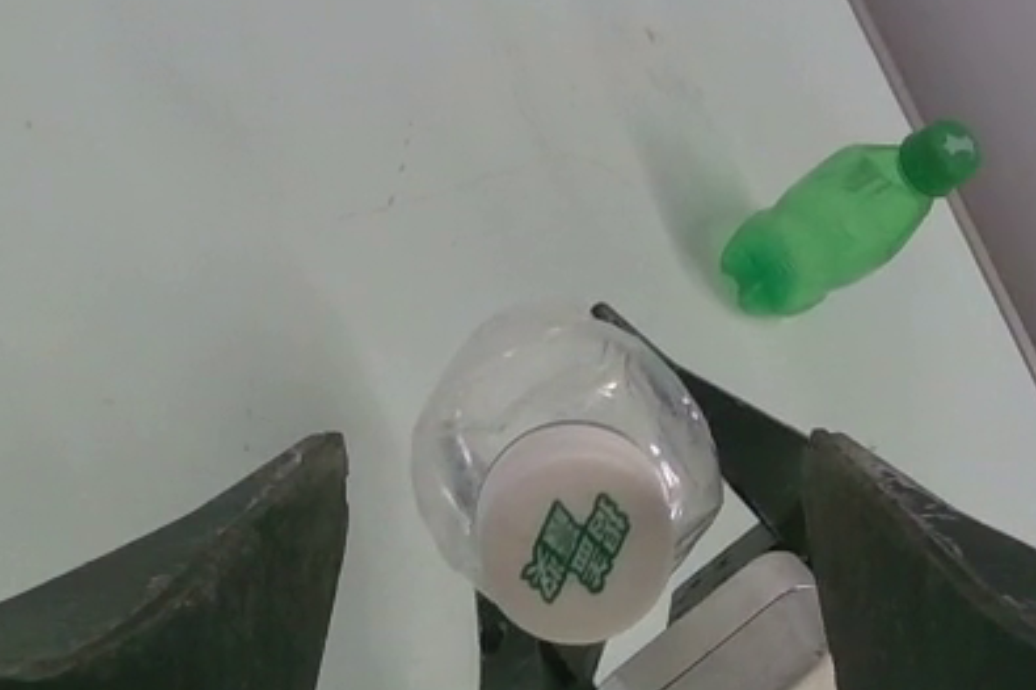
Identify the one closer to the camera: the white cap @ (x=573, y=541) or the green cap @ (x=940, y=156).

The white cap.

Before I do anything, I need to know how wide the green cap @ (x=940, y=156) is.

33 mm.

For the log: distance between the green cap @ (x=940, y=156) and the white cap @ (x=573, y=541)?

352 mm.

